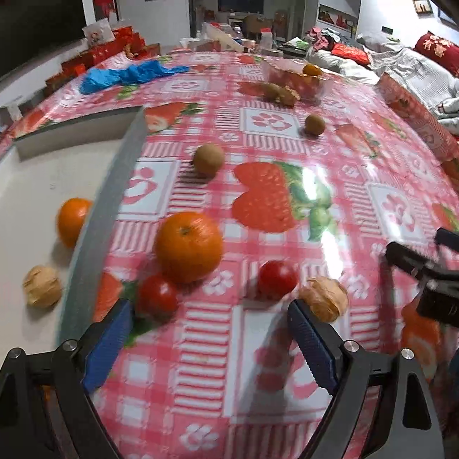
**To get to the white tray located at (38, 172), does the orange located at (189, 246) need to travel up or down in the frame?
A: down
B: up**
B

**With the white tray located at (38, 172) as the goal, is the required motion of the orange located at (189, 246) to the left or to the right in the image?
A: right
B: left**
B

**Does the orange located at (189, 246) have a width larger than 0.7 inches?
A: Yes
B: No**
A

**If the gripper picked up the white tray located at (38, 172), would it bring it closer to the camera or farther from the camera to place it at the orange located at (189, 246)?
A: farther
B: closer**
B

